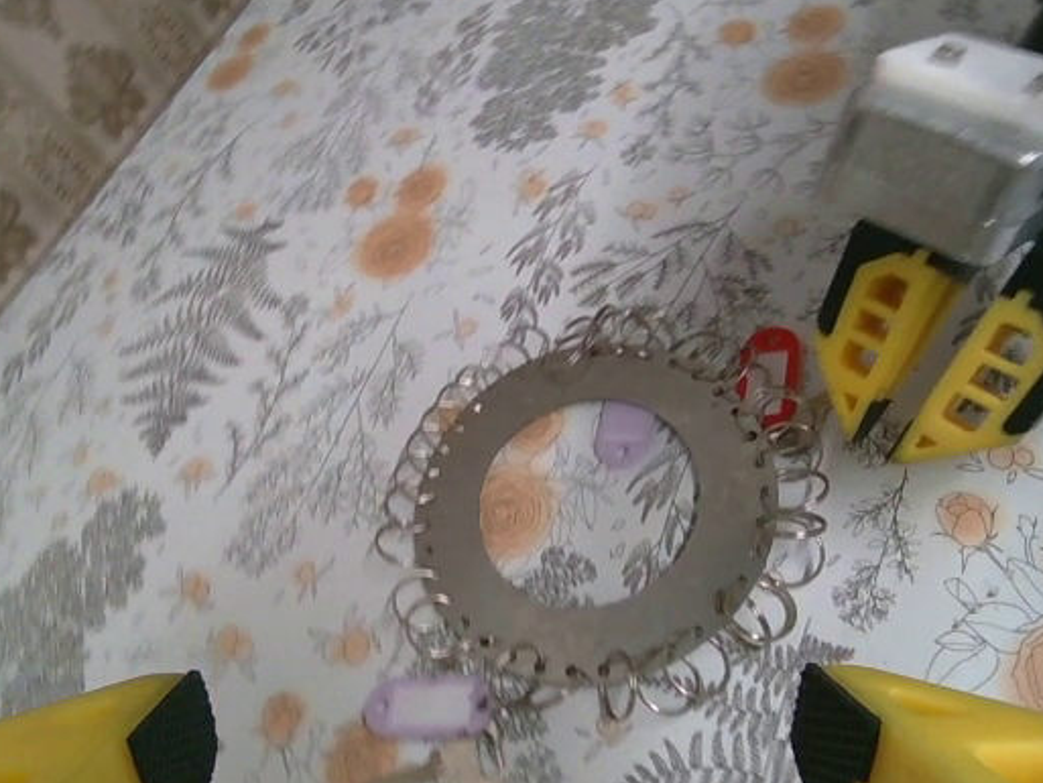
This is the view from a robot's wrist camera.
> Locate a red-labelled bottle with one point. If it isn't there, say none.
none
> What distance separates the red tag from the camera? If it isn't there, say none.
The depth is 31.0 centimetres.
